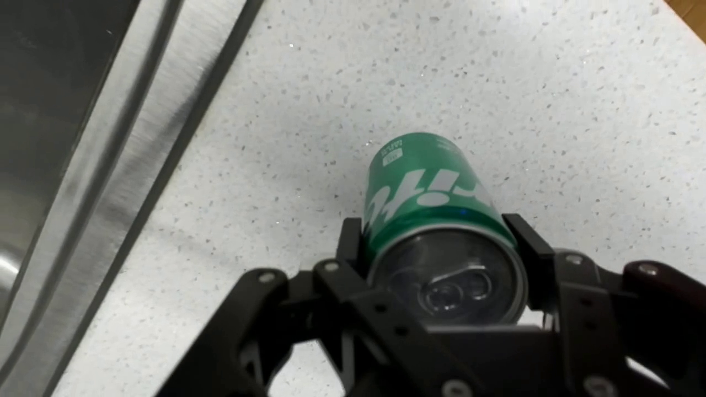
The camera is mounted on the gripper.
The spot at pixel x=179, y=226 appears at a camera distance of 260 mm.
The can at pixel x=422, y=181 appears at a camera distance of 149 mm.
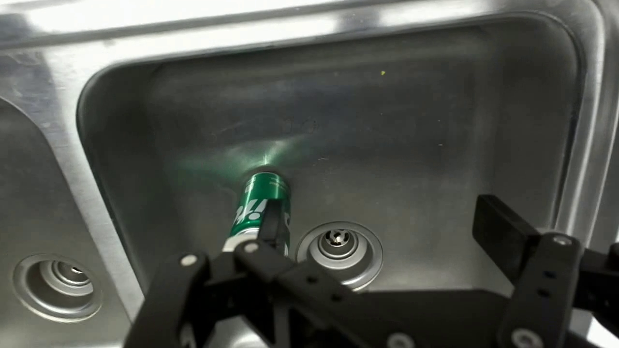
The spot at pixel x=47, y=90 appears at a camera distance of 241 mm.
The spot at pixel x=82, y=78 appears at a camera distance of 240 mm.
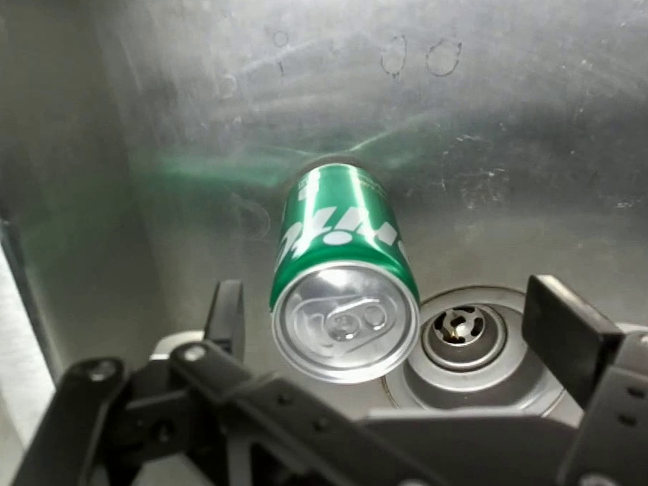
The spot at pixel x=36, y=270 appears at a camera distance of 161 mm.
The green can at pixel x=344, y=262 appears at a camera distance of 183 mm.
